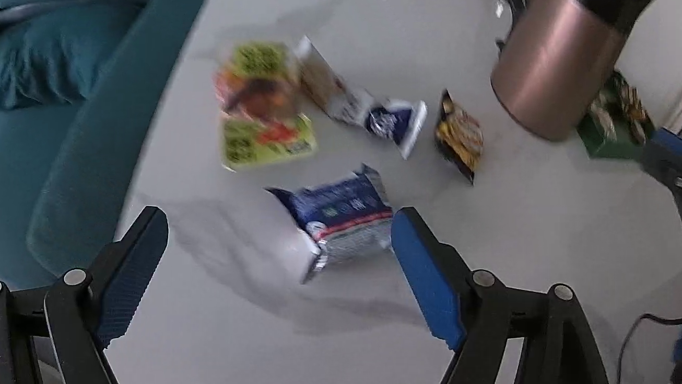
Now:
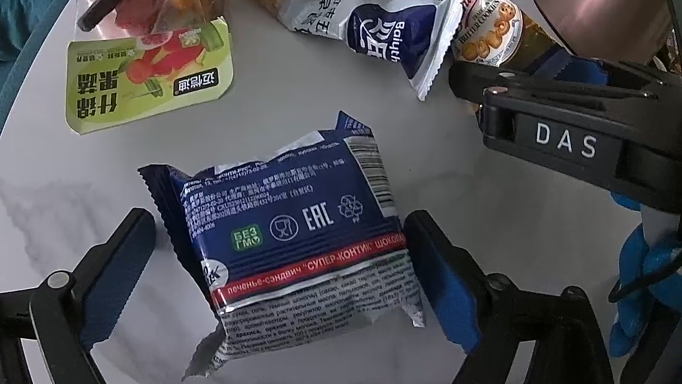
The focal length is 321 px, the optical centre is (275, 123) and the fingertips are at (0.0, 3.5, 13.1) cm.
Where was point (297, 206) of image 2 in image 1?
[350, 201]
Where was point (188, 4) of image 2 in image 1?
[285, 104]
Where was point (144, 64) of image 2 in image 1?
[265, 135]
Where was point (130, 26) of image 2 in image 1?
[254, 114]
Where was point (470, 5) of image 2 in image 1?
[431, 108]
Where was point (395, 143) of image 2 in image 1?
[390, 178]
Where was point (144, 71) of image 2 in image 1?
[265, 139]
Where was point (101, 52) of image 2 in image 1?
[239, 127]
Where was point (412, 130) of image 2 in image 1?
[400, 173]
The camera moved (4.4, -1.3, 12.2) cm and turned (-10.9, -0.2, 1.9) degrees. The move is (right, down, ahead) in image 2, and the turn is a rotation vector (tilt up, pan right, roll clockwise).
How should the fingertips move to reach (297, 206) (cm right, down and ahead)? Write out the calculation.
In image 1: (350, 201)
Lens distortion: small
With the camera's turn undone = (350, 201) rotated by (10.9, 0.2, -1.9) degrees = (351, 136)
Parallax in y = 136 − 206 = -70 px
Pixels from centre = 136 − 123 = 13 px
Depth = (focal length × move down − pixels from centre × move ahead) / parallax = (321 × (-1.3) − 13 × 12.2) / (-70) = (-417.3 − 158.6) / (-70) = -575.9 / (-70) = 8.2 cm
Right of the camera = (x − centre x) × depth / focal length = (297 − 275) × 8.2 / 321 = 0.6 cm
Down from the camera = (y − centre y) × depth / focal length = (206 − 123) × 8.2 / 321 = 2.1 cm
From the fingertips = (right, down, depth) − fingertips = (0.6, 2.1, 8.2) − (0.0, 3.5, 13.1) = (0.6, -1.4, -4.9) cm
Would closing now pinch that exact spot? no
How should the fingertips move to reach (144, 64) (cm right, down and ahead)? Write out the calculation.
In image 1: (265, 135)
Lens distortion: too large to triangulate
Depth by eye ≈ 11.5 cm
Right of the camera ≈ -5.0 cm
Down from the camera ≈ -2.3 cm
From the fingertips = (right, down, depth) − fingertips = (-5.0, -2.3, 11.5) − (0.0, 3.5, 13.1) = (-5.0, -5.8, -1.6) cm
Would closing now pinch that exact spot? no
